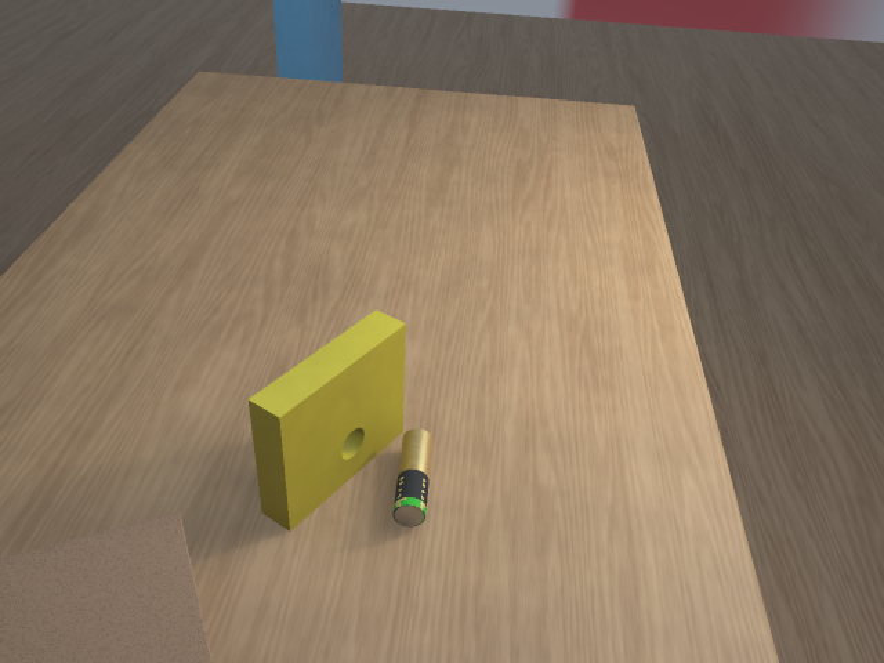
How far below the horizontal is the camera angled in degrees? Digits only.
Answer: 37
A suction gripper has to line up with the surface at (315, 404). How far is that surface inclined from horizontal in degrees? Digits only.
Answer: 90
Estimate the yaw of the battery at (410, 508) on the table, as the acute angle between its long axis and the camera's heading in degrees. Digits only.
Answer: 1
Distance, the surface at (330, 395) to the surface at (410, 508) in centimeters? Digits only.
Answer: 9
